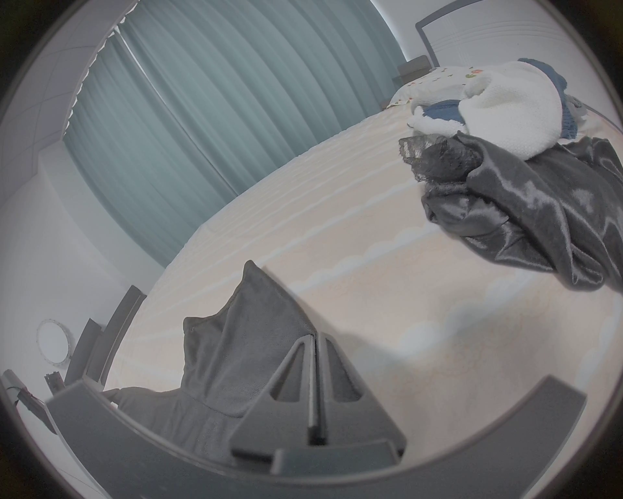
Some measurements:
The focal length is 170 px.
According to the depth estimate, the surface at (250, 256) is 0.27m from the camera.
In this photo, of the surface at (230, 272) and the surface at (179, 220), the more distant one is the surface at (179, 220).
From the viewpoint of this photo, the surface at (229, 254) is 0.33m away.
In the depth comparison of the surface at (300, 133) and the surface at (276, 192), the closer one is the surface at (276, 192).
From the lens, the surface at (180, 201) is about 1.35m away.
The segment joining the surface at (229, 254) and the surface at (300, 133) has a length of 1.15m.
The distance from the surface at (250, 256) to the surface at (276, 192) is 0.30m.
